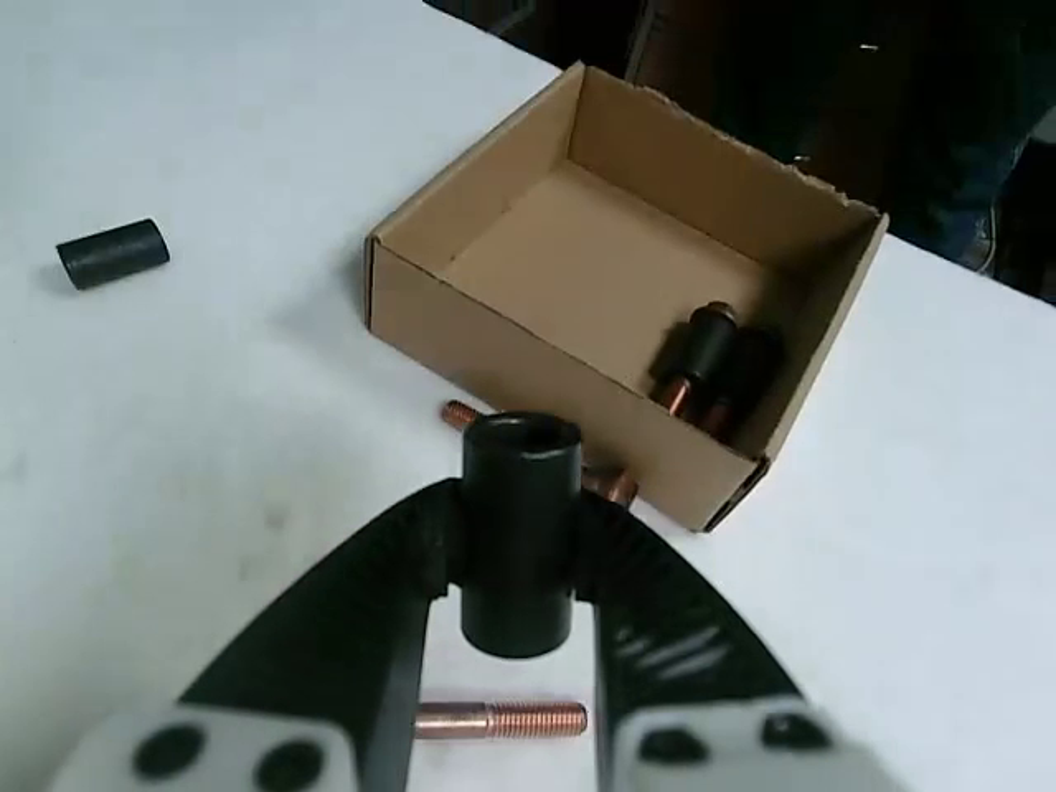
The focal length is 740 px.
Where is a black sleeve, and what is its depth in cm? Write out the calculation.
Pixel: (517, 528)
Edges: (512, 659), (524, 413)
Size in pixels = sqrt((524 - 512)**2 + (659 - 413)**2) = 246 px
Real size ~ 4.1 cm
Distance = focal length * real size / size in pixels = 740 * 4.1 / 246 = 12.3 cm
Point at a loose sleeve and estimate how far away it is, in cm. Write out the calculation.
Pixel: (111, 253)
Edges: (106, 232), (121, 277)
Size in pixels = sqrt((121 - 106)**2 + (277 - 232)**2) = 47 px
Real size ~ 1.7 cm
Distance = focal length * real size / size in pixels = 740 * 1.7 / 47 = 26.8 cm
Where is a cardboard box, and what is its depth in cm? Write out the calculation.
Pixel: (495, 340)
Edges: (431, 181), (811, 384)
Size in pixels = sqrt((811 - 431)**2 + (384 - 181)**2) = 431 px
Real size ~ 15.4 cm
Distance = focal length * real size / size in pixels = 740 * 15.4 / 431 = 26.4 cm
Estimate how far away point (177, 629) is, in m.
0.217
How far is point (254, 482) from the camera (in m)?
0.248
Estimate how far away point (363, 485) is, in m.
0.255
